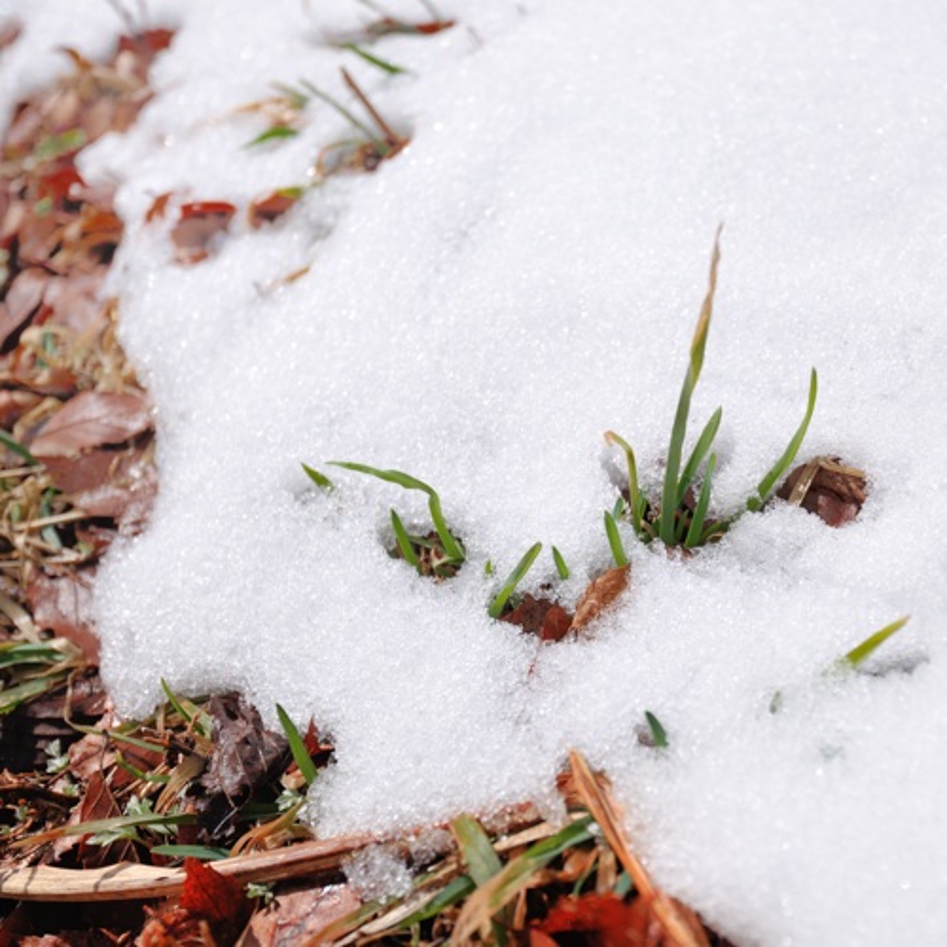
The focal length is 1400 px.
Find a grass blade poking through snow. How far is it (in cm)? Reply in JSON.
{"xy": [684, 408], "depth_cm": 41.5}
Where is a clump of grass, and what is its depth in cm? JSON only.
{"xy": [686, 474], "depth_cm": 44.1}
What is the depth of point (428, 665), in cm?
44.6
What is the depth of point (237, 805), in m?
0.446
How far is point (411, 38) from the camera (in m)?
0.631
